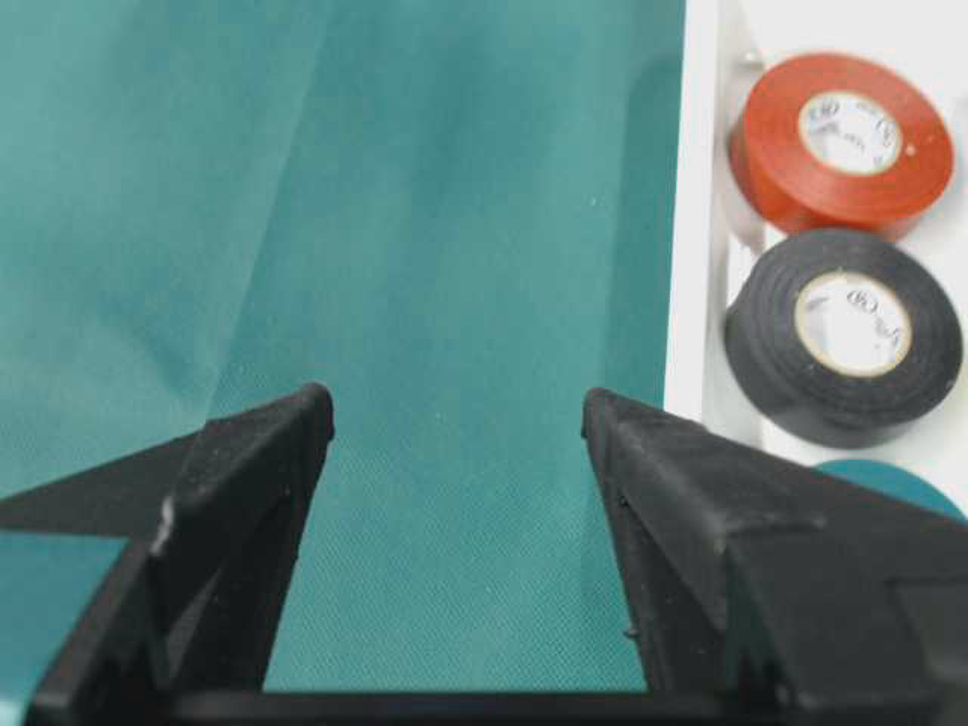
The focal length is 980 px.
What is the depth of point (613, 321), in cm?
32.3
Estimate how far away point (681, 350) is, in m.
0.273
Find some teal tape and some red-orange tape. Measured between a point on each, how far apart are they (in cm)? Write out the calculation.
Teal tape: pixel (882, 477), depth ≈ 28.3 cm
Red-orange tape: pixel (838, 144), depth ≈ 35.9 cm
Offset in the image plane ≈ 11.5 cm
Depth offset = 35.9 − 28.3 = 7.6 cm
Distance = √(offset in the image plane² + depth offset²) = √(11.5² + 7.6²) = 13.8 cm
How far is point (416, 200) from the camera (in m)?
0.337
